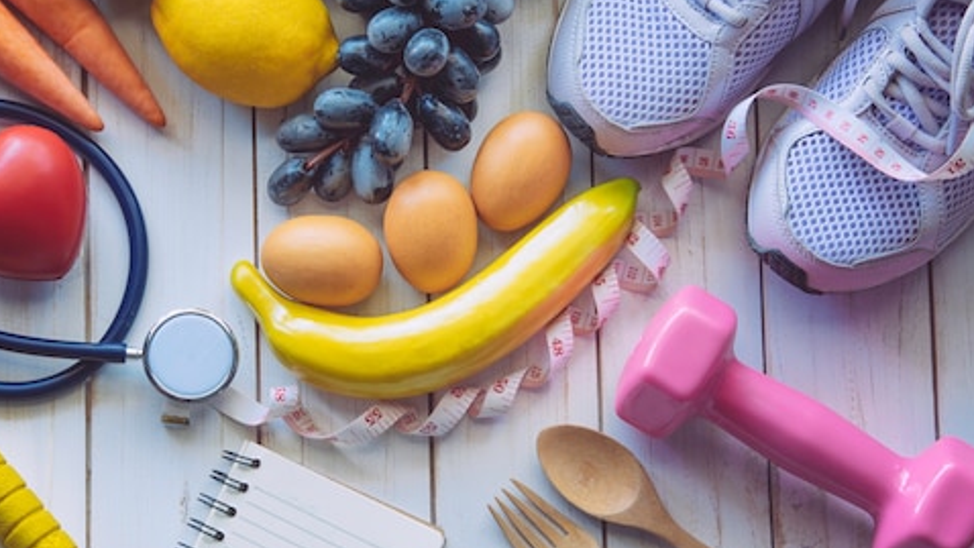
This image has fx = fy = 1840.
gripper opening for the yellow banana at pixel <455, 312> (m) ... 0.038
